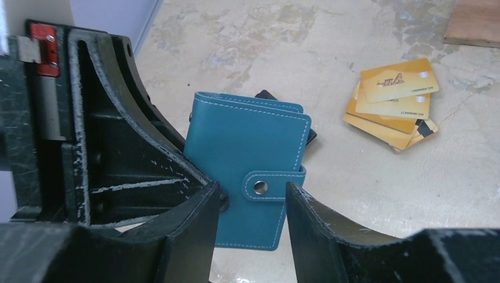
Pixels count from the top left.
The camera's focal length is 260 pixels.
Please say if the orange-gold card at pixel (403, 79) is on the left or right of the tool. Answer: right
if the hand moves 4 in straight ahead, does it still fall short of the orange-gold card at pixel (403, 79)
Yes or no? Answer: yes
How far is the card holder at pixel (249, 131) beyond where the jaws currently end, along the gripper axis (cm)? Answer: about 3.4 cm
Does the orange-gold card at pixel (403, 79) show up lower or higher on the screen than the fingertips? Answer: higher
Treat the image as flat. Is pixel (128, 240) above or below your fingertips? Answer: below
